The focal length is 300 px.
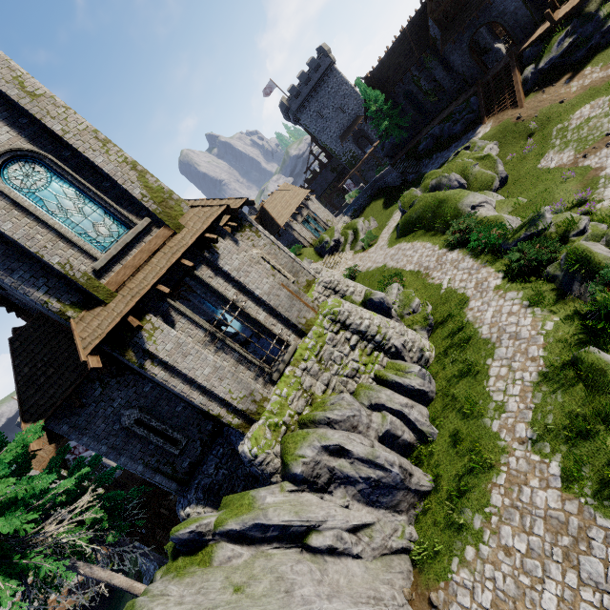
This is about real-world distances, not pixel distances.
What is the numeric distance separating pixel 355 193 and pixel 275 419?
122 ft

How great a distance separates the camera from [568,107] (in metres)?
21.8

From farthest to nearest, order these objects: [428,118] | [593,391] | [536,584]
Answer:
[428,118], [593,391], [536,584]

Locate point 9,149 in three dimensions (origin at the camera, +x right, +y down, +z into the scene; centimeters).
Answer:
(-904, -476, 932)

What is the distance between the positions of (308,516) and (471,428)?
234 inches

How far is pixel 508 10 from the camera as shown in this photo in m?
26.3

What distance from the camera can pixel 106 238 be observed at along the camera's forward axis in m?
10.2

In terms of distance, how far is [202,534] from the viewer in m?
8.74

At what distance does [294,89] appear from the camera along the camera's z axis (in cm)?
5219

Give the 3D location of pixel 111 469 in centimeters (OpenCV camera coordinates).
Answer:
(-818, 697, 1293)

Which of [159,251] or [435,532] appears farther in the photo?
[159,251]

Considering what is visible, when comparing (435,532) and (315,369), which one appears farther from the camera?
(315,369)

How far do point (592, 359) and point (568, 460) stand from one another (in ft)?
9.25

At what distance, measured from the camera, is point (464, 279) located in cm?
1529

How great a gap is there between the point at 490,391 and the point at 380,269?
1333cm

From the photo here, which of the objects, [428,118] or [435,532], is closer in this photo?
[435,532]

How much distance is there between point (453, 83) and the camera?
34312mm

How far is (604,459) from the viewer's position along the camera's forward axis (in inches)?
280

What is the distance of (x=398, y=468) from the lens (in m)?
9.35

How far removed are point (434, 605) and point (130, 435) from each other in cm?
1117

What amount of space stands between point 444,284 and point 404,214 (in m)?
9.60

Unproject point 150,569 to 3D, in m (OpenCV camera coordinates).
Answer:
(-12.99, 22.18, 25.58)

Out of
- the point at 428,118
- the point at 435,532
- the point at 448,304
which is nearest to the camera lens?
the point at 435,532
